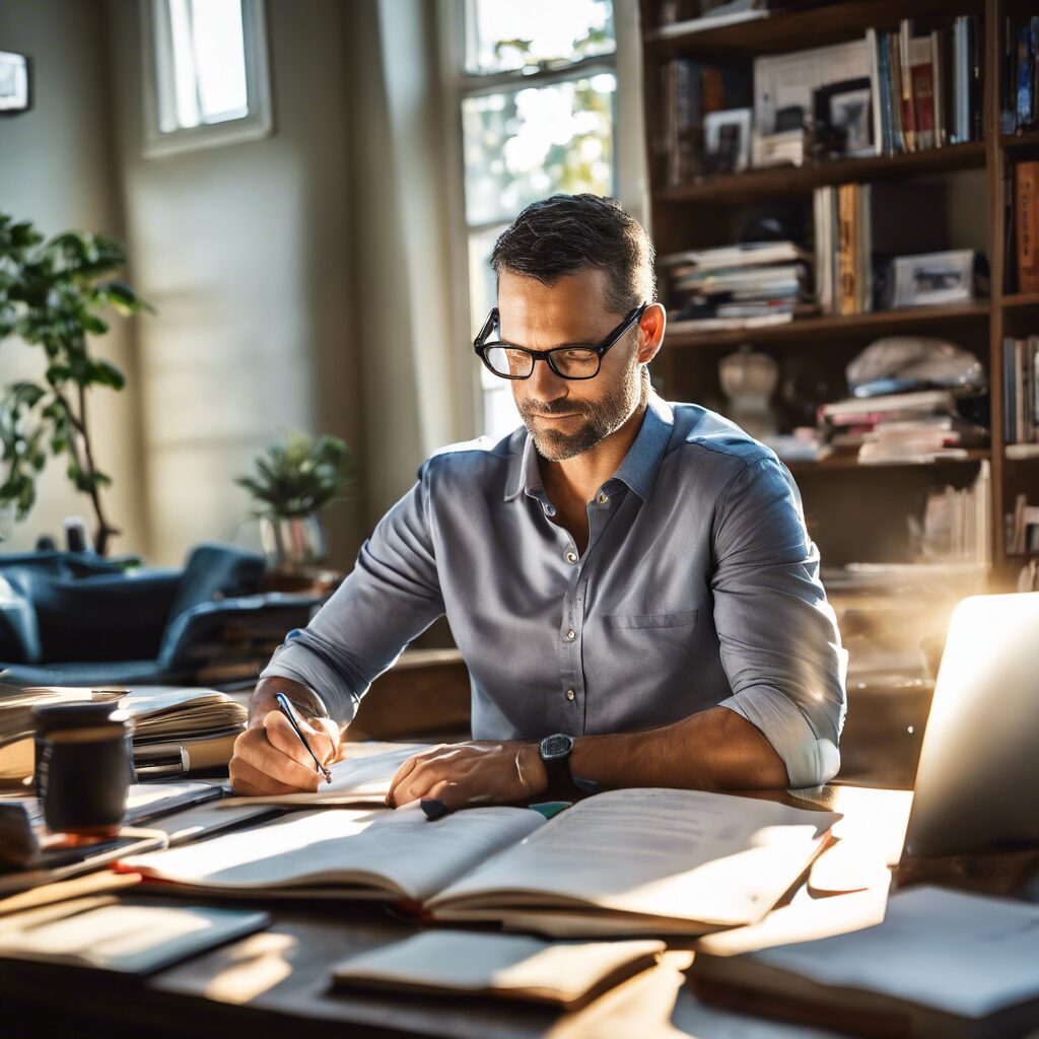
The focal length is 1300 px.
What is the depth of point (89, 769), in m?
1.116
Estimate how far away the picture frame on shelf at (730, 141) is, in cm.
369.7
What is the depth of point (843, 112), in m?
3.539
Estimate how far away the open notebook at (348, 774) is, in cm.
138.4
